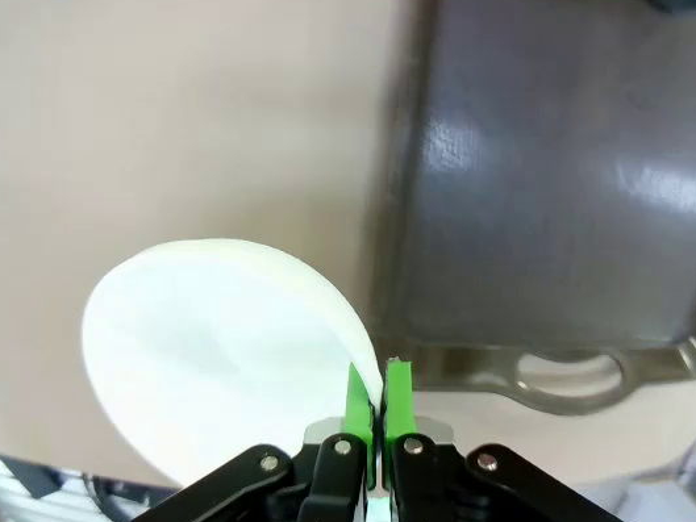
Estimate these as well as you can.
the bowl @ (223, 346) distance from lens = 16.1cm
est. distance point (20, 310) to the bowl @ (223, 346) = 19.9cm
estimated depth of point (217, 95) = 23.7cm
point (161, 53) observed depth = 22.7cm
